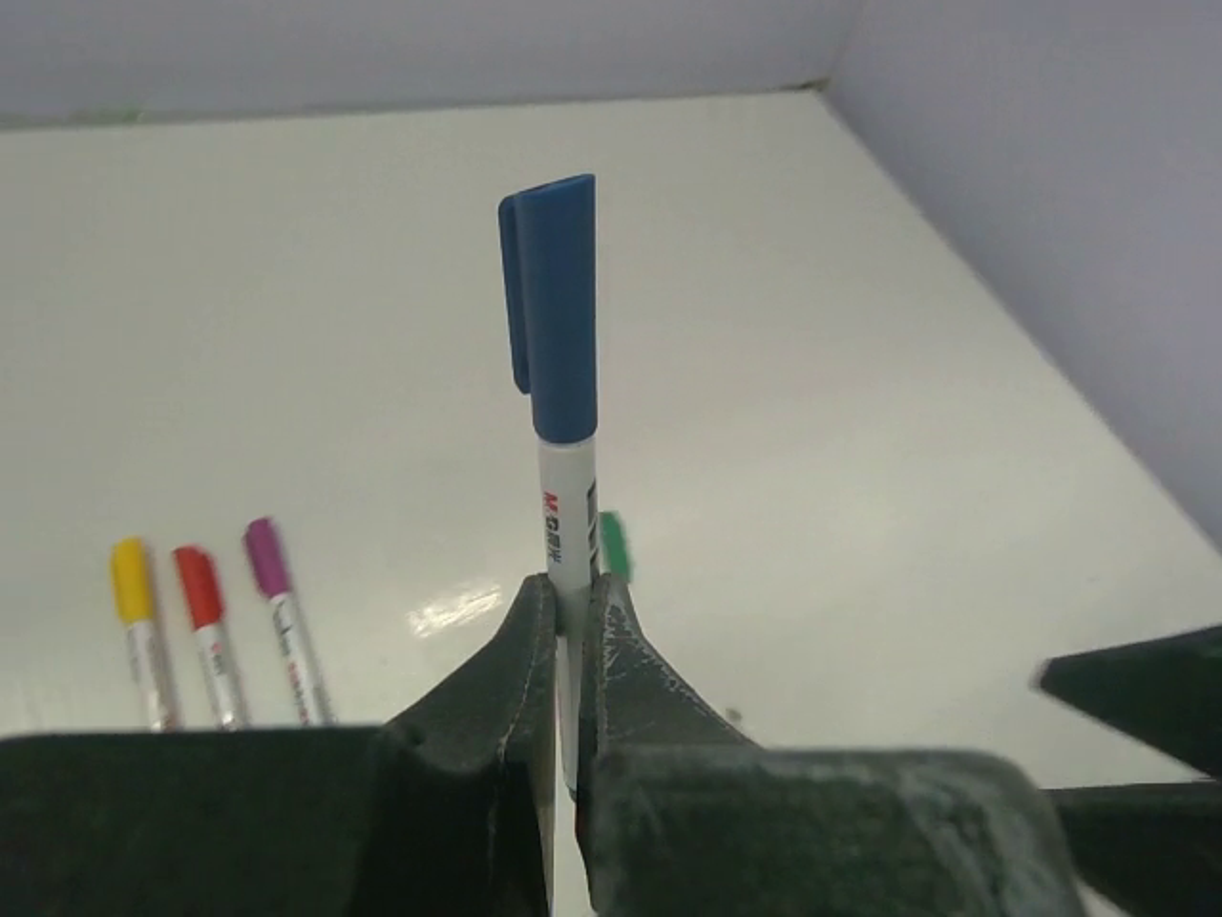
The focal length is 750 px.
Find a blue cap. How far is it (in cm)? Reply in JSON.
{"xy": [548, 218], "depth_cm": 10.6}
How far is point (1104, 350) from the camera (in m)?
0.631
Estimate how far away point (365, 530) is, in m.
0.380
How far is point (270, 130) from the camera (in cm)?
51.8
